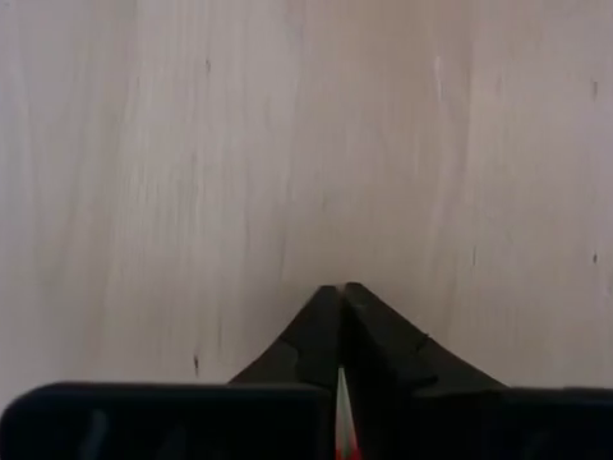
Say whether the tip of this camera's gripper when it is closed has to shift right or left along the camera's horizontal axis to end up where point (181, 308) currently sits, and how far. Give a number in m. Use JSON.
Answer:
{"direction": "left", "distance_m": 0.040}

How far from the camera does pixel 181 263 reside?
0.10 m

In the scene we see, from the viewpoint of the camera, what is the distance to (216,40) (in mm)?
109

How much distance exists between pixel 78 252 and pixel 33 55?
0.174 feet

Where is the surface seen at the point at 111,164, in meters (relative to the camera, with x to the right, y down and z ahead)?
(-0.050, -0.017, 0.106)

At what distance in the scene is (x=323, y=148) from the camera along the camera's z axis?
108 mm

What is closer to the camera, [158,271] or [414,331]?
[414,331]

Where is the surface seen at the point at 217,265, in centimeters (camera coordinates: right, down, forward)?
(-2.3, 0.9, 10.5)

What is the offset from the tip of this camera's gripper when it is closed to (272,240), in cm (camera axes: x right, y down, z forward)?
(-1.7, -1.8, -0.3)

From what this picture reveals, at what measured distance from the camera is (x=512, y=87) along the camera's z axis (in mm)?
111

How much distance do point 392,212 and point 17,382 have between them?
4.12 inches

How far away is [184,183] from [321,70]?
46 mm

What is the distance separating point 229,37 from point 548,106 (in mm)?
87

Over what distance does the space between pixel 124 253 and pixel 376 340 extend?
0.224ft

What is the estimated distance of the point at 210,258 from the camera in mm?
105

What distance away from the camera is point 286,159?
10.8 centimetres

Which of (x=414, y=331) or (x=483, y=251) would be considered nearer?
(x=414, y=331)

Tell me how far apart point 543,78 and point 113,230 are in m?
0.12

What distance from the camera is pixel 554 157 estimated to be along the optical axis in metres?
0.11

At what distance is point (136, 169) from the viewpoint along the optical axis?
106mm

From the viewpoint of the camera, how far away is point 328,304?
0.09 metres

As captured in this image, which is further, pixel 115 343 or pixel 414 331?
pixel 115 343

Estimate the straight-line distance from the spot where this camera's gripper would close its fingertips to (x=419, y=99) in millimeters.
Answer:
59

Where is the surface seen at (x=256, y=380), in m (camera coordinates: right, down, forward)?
(-0.007, 0.022, 0.060)
